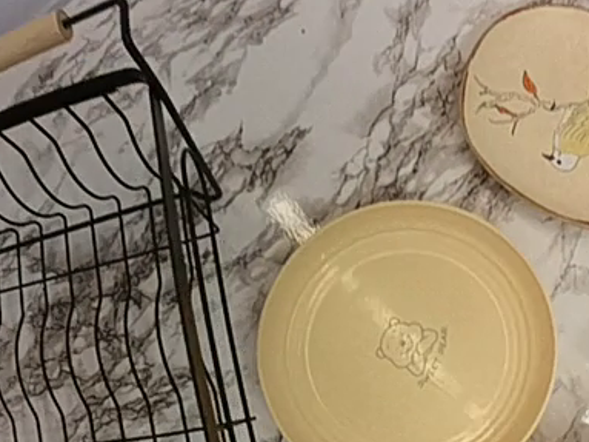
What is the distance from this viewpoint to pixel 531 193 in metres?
0.337

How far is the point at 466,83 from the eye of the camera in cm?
36.8

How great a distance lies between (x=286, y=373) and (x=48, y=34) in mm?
252

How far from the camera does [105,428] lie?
1.208ft

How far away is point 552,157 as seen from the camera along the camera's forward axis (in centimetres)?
35.5

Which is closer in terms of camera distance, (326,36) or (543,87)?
(543,87)

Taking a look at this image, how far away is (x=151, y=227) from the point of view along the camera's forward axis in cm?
40.9

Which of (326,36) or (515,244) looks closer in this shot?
(515,244)

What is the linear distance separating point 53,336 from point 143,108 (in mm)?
212

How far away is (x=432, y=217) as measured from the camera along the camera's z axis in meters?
0.349

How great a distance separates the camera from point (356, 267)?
360 millimetres

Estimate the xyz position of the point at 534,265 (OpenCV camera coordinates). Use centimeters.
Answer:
(17.2, 3.3, 34.6)

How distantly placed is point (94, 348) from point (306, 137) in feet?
0.785

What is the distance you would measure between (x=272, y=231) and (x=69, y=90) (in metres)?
0.182

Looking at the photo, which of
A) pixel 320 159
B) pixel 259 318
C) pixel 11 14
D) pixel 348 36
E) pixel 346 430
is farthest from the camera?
pixel 11 14

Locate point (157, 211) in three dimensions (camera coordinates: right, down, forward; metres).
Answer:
(-0.111, -0.007, 0.413)

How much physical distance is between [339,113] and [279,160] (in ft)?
0.202

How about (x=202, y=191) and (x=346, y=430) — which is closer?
(x=346, y=430)

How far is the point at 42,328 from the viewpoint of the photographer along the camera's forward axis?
0.400 meters

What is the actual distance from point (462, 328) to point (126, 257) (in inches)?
9.85

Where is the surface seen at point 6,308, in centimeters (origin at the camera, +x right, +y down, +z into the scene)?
(-25.8, 7.8, 41.4)

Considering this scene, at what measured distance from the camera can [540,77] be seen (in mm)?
375

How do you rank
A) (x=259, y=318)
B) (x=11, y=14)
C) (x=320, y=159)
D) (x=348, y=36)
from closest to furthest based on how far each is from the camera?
(x=259, y=318)
(x=320, y=159)
(x=348, y=36)
(x=11, y=14)
